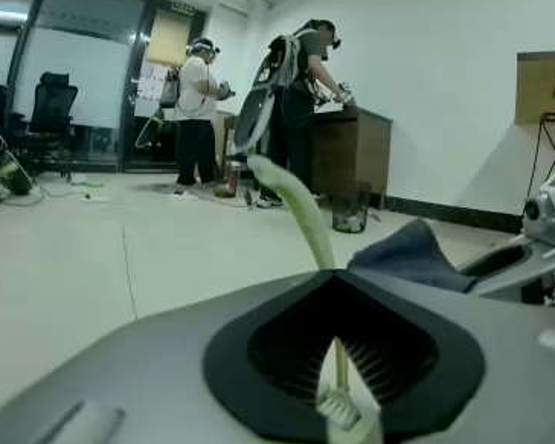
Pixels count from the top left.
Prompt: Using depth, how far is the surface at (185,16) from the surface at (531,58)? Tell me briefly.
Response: 13.1 feet or so.

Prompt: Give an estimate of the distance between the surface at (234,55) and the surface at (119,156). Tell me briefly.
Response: 7.1 feet

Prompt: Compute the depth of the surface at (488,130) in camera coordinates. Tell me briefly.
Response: Its depth is about 3.3 feet.

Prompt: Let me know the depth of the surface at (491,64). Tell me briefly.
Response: Estimated at 2.8 feet.

